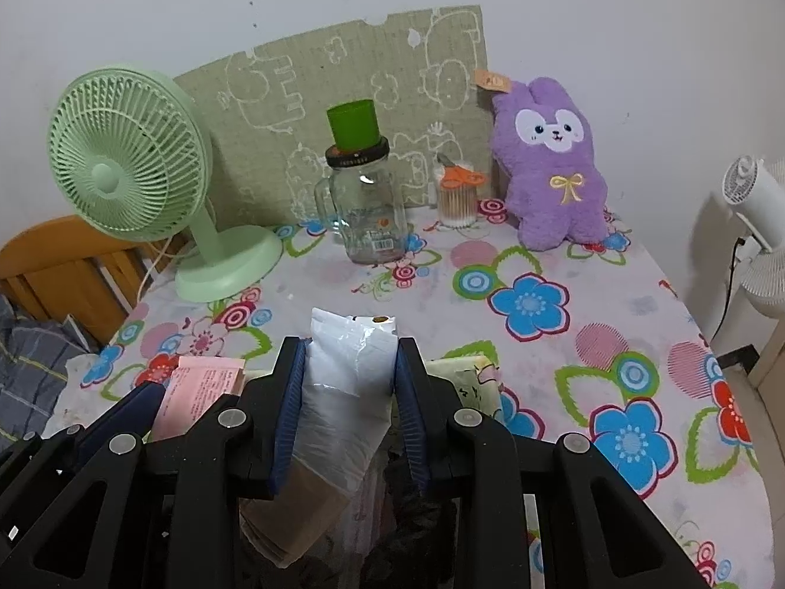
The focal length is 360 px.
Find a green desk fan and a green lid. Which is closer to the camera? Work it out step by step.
Green desk fan: pixel (129, 144), depth ≈ 29.5 cm
Green lid: pixel (352, 123), depth ≈ 35.9 cm
Comparison: 29.5 < 35.9
Closer: green desk fan
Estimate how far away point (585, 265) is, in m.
0.342
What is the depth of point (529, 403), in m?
0.239
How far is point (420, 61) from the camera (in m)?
0.425
